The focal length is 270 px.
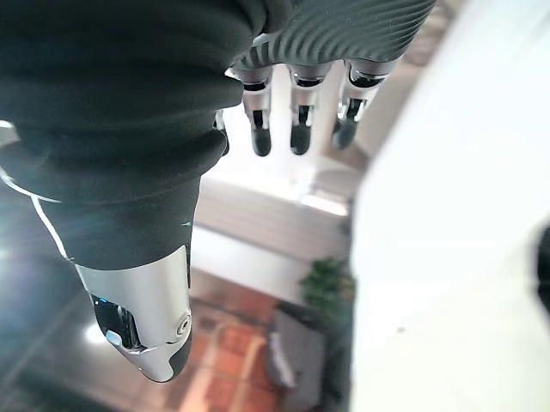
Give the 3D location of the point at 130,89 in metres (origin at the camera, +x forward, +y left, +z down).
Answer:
(0.049, 0.024, -0.023)

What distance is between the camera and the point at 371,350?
3.032ft

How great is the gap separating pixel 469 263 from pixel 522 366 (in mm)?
226

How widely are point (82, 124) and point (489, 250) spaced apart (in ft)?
2.301

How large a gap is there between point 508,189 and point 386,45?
2.121 ft

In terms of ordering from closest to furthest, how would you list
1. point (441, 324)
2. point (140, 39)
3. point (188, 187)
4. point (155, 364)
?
point (140, 39) → point (188, 187) → point (155, 364) → point (441, 324)

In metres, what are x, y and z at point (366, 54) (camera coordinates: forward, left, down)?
(0.090, -0.034, -0.054)

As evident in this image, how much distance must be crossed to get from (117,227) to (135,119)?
0.031 m

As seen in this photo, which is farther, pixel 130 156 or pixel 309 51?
pixel 309 51

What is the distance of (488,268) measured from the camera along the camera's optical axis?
0.539m

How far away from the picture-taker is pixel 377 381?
82.1 cm

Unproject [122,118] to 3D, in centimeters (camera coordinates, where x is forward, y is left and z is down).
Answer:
(5.1, 2.6, -1.9)

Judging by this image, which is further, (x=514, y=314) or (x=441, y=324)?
(x=441, y=324)

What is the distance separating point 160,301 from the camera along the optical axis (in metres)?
0.093

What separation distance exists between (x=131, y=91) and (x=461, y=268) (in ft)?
2.434

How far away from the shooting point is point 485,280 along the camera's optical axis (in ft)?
1.766

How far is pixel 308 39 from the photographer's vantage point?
0.079m

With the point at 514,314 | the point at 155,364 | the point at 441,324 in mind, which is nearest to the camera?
the point at 155,364

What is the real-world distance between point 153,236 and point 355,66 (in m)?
0.102

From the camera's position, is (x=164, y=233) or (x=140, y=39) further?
(x=164, y=233)

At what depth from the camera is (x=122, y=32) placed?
1.76 inches

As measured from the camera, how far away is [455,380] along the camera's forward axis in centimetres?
53.6

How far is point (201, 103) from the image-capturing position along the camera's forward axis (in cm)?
5.8
